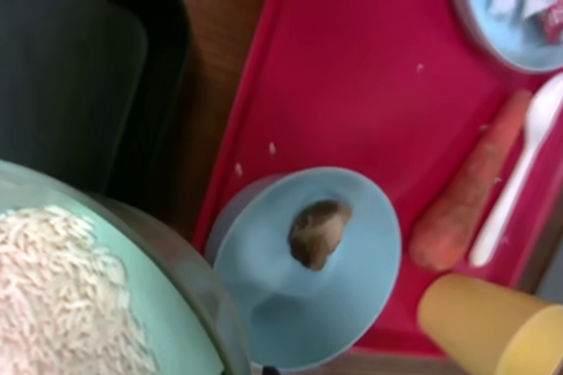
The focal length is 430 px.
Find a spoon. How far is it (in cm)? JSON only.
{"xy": [550, 97], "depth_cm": 32.0}
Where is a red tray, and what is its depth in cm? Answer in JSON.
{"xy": [374, 92], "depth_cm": 26.7}
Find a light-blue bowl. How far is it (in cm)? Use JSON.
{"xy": [310, 311], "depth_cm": 28.4}
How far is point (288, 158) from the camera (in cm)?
25.8
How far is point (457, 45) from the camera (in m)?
0.282
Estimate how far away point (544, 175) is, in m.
0.356
